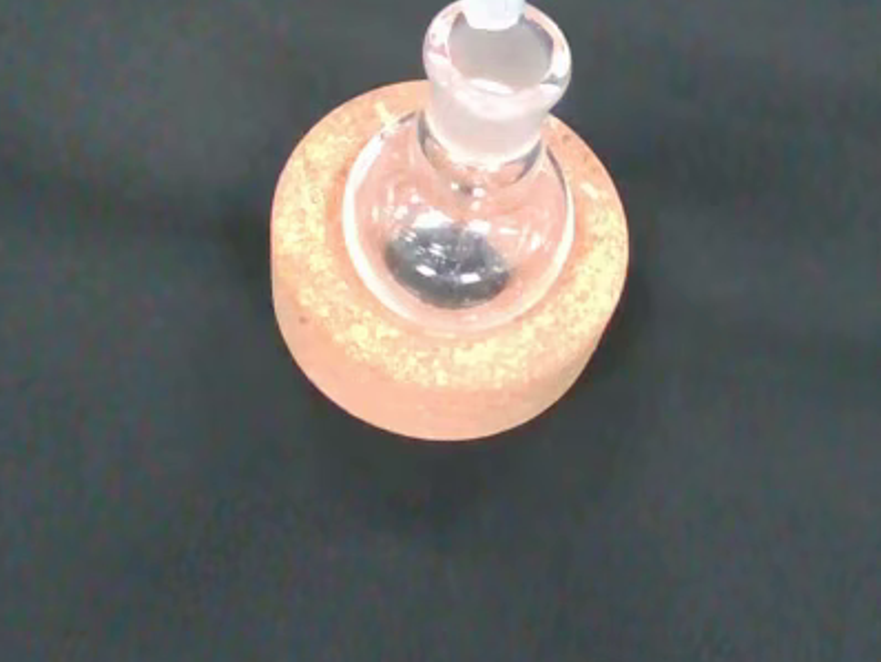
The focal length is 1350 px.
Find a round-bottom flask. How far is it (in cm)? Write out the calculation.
Position in the image: (457, 207)
Edge pixels: (353, 167), (558, 167)
Apparent size = 558 - 353 = 205 px
Real size ≈ 4.4 cm
Depth = focal length × real size / apparent size = 1350 × 4.4 / 205 = 29.0 cm
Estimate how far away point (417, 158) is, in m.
0.270
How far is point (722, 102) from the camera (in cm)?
36.5
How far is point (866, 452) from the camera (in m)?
0.330
